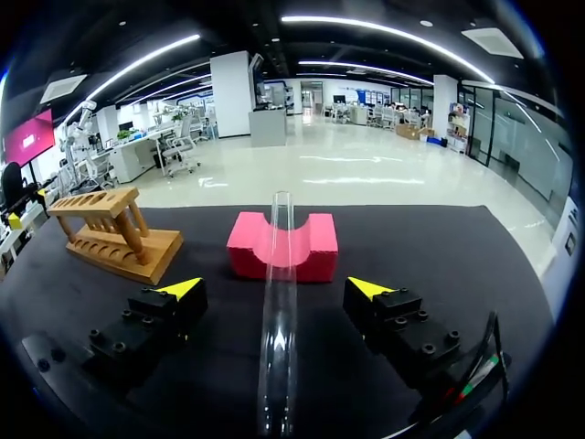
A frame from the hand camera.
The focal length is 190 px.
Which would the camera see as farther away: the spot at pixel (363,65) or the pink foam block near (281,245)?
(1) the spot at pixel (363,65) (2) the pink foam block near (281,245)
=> 1
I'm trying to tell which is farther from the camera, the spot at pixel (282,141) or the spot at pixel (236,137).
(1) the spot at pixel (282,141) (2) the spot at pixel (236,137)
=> 2
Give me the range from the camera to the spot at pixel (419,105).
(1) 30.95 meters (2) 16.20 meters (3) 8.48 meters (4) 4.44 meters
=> 4
